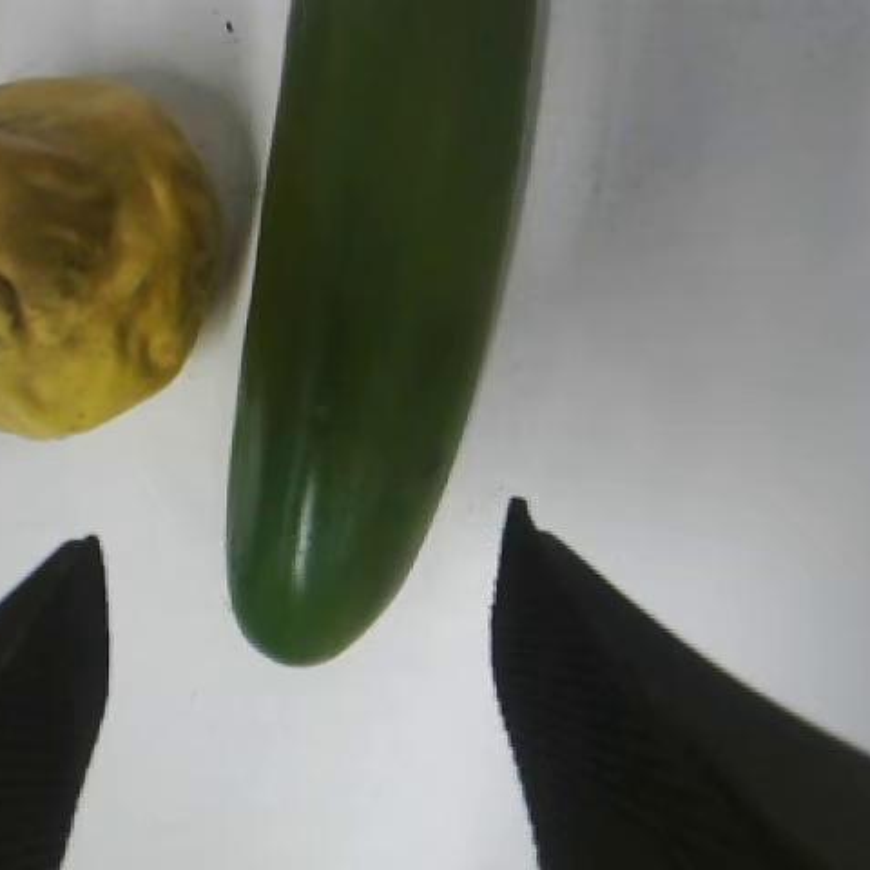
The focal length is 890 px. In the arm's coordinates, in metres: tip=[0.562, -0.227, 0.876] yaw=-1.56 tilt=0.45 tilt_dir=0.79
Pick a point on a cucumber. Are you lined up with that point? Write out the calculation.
Cucumber: pixel (392, 180)
Where the gripper would land: (375, 515)
Offset right in the picture ≈ 0.003 m
Offset up in the picture ≈ 0.060 m
Picture right, in the arm's axes = (cos(yaw), sin(yaw)) = (cos(-1.56), sin(-1.56)) = (0.011, -1.000)
Picture up, in the arm's axes = (-sin(yaw), cos(yaw)) = (1.000, 0.011)
Move = offset right × picture right + offset up × picture up = 0.003 × (0.011, -1.000) + 0.060 × (1.000, 0.011) = (0.060, -0.002) m
Goal = tip + move = (0.562, -0.227) + (0.060, -0.002) = (0.622, -0.229) m
Distance to move = √(0.060² + (-0.002)²) = 0.060 m
Lined up (within 0.02 m)? 0.060 ≥ 0.02, so no
